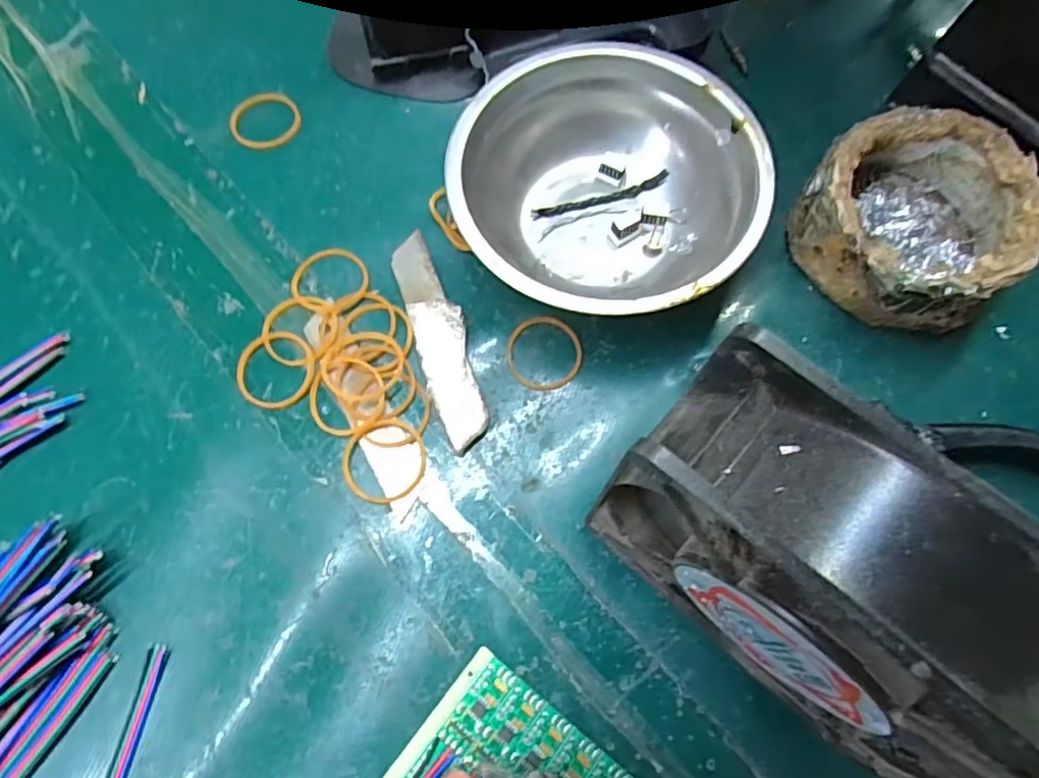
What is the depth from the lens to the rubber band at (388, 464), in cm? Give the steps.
Edge pixels: (374, 430), (407, 510)
Physical span parallel to the image plane ≈ 3.4 cm
Span in pixels = √((407 - 374)² + (510 - 430)²) = 87 px
Focal length ≈ 600 px
Distance from the camera = focal length · physical span / span in pixels = 600 · 3.4 / 87 = 23.4 cm
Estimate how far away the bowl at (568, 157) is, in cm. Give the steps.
Edge pixels: (443, 178), (776, 178)
Physical span parallel to the image plane ≈ 14.3 cm
Span in pixels = 776 - 443 = 333 px
Distance from the camera = focal length · physical span / span in pixels = 600 · 14.3 / 333 = 25.8 cm
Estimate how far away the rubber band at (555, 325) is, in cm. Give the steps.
Edge pixels: (506, 353), (583, 353)
Physical span parallel to the image plane ≈ 3.3 cm
Span in pixels = 583 - 506 = 77 px
Distance from the camera = focal length · physical span / span in pixels = 600 · 3.3 / 77 = 25.7 cm
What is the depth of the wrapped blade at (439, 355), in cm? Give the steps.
Edge pixels: (411, 234), (471, 444)
Physical span parallel to the image plane ≈ 9.3 cm
Span in pixels = √((471 - 411)² + (444 - 234)²) = 218 px
Distance from the camera = focal length · physical span / span in pixels = 600 · 9.3 / 218 = 25.6 cm
